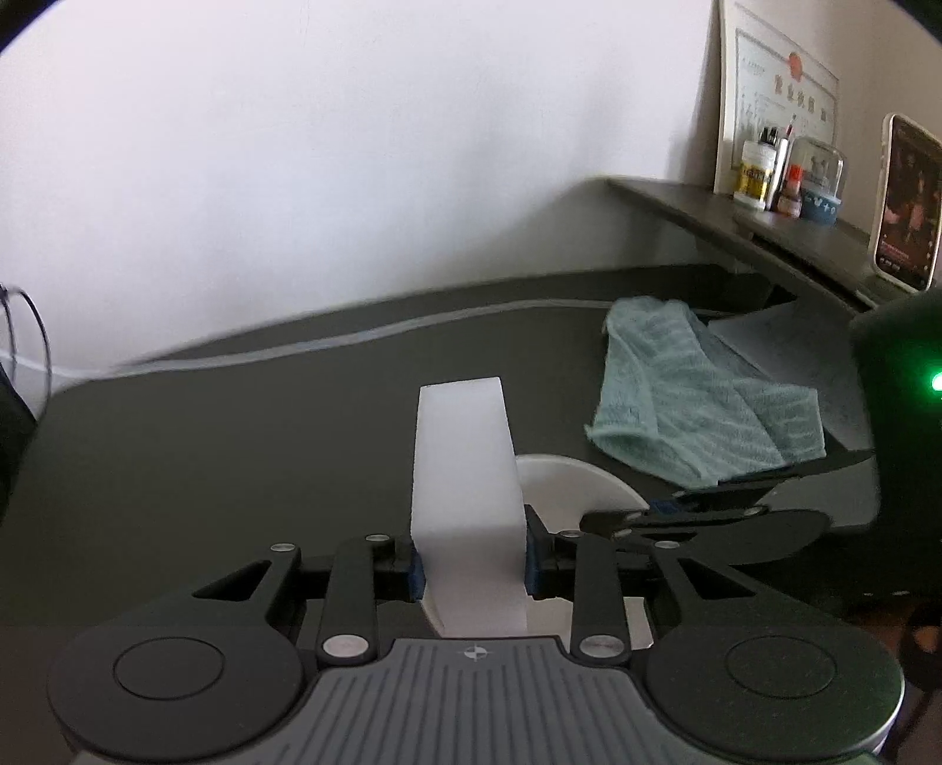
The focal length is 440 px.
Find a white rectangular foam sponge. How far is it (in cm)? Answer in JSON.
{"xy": [469, 524], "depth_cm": 9.9}
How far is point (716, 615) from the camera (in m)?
0.061
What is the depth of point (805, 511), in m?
0.111
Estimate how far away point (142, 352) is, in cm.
37.5
